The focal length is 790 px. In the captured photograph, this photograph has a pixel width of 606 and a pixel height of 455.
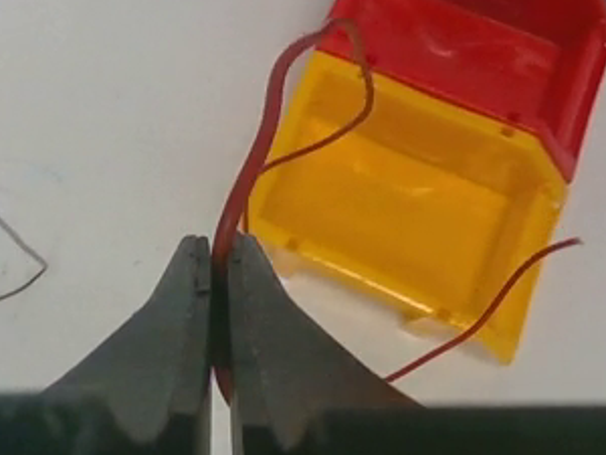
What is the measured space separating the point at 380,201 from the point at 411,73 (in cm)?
9.4

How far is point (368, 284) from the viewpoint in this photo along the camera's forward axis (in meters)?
0.439

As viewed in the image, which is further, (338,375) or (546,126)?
(546,126)

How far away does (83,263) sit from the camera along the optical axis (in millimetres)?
500

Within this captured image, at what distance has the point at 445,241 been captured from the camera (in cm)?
52.2

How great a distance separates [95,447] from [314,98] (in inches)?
17.94

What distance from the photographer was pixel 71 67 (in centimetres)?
53.2

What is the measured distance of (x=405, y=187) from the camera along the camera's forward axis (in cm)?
52.9

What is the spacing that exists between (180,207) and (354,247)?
116mm

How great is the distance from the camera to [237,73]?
541 millimetres

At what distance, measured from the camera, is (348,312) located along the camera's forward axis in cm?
50.8

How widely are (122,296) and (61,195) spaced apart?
7.9 cm

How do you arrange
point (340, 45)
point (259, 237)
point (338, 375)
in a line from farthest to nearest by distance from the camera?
1. point (340, 45)
2. point (259, 237)
3. point (338, 375)

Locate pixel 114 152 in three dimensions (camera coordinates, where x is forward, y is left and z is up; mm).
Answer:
(520, 127, 50)

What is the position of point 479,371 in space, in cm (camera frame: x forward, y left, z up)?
(50.5, -10.7, -8.7)

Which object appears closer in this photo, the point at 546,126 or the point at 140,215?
the point at 546,126

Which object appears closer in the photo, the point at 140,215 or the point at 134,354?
the point at 134,354

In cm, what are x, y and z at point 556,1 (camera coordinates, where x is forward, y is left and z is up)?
(52.4, -16.6, 14.9)

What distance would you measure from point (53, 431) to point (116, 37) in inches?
21.29

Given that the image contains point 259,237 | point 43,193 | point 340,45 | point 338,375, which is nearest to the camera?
point 338,375

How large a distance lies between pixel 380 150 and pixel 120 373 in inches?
18.11

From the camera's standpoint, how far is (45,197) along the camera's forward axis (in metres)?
0.508

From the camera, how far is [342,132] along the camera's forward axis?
0.523 metres
